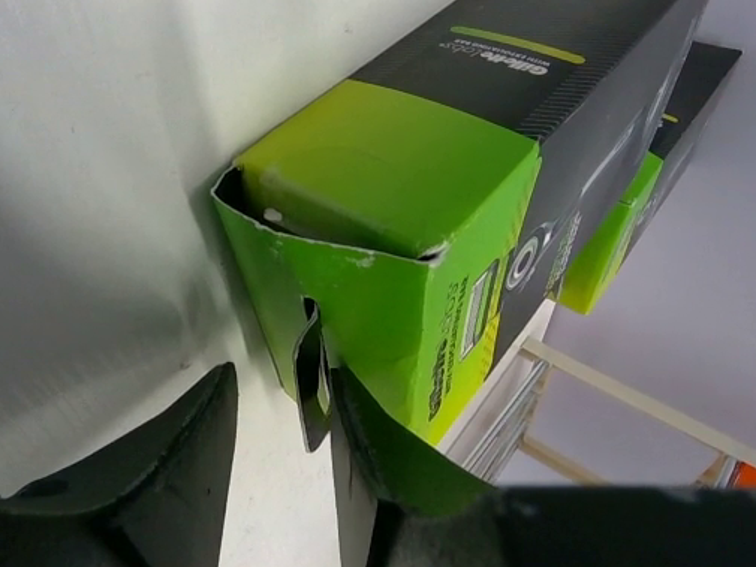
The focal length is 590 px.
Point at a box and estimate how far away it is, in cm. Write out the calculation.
Position in the image: (708, 63)
Edges: (575, 310), (721, 48)
Size in pixels = √((721 - 575)² + (310 - 48)²) = 300 px
Actual size ≈ 19.9 cm
Depth = focal length · actual size / size in pixels = 590 · 19.9 / 300 = 39.1 cm
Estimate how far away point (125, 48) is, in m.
0.104
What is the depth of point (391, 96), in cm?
14.5
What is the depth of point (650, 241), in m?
0.519
